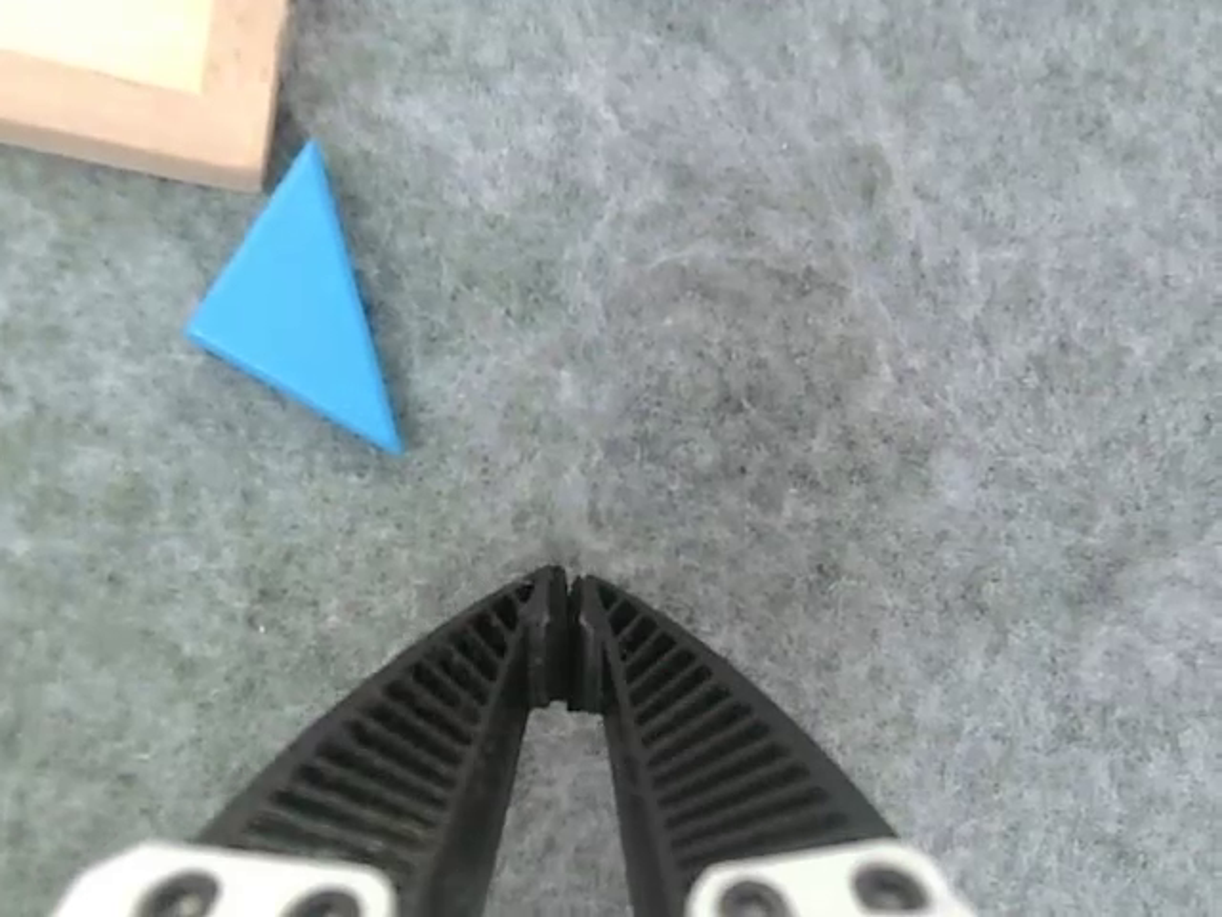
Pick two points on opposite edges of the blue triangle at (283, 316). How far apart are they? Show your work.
Actual size ≈ 2.4 cm
Opposite edges: (193, 341), (358, 296)
Size in pixels = sqrt((358 - 193)^2 + (341 - 296)^2) = 171 px
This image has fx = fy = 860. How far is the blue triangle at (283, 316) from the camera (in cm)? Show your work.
Depth = focal length * actual size / size in pixels = 860 * 2.4 / 171 = 12.1 cm
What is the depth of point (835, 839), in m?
0.08
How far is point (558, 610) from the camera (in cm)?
12.5
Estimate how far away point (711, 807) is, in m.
0.09
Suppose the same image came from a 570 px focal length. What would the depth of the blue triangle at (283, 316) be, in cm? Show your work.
Depth = focal length * actual size / size in pixels = 570 * 2.4 / 171 = 8.0 cm
